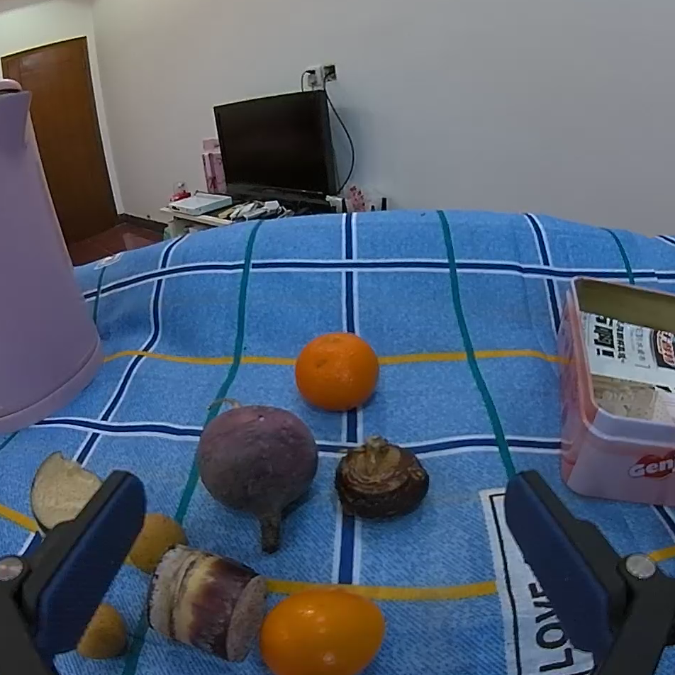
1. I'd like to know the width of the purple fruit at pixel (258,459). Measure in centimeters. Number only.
4.8
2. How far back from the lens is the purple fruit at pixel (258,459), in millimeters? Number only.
165
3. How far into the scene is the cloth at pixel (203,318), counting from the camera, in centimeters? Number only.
31.8
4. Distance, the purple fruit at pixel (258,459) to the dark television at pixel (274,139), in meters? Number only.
1.867
